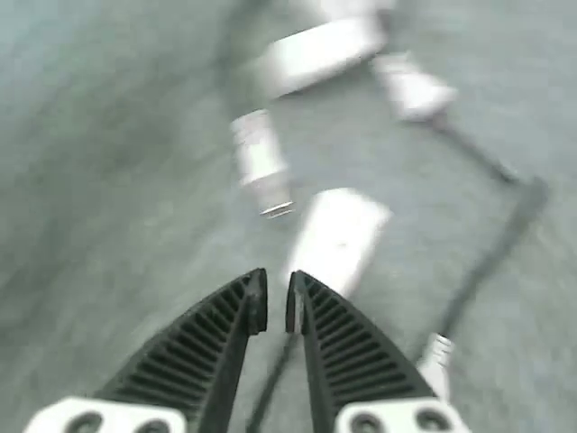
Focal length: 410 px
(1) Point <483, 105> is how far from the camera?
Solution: 10.8 in
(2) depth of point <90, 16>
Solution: 9.1 in
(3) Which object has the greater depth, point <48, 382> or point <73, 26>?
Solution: point <73, 26>
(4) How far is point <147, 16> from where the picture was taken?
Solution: 9.4 in
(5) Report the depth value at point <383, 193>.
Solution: 9.4 in
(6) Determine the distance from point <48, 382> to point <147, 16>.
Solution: 7.8 in
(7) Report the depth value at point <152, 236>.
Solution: 8.0 in
